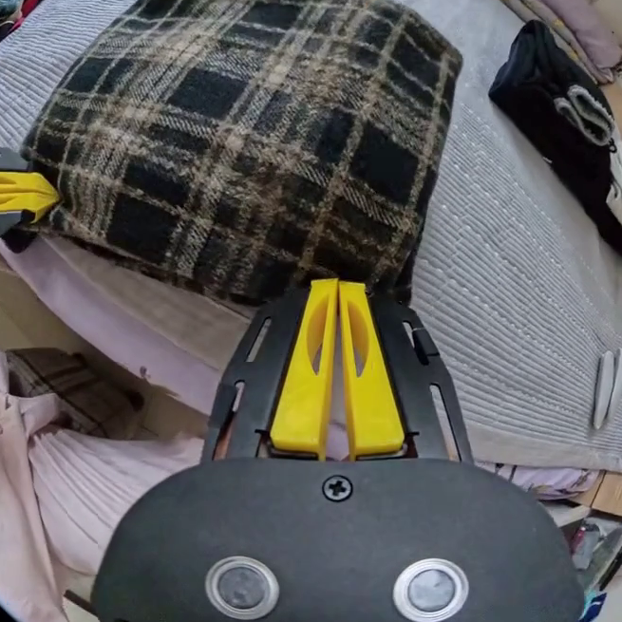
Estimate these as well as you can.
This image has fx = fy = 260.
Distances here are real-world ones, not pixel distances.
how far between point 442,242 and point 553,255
Roughly 0.216m in a straight line.
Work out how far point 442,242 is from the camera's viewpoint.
It's about 0.218m away.
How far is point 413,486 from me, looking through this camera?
Roughly 0.045m.
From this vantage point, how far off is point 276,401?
Point 276,401 sits about 0.073m away.
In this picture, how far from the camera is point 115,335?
It's roughly 0.171m from the lens.
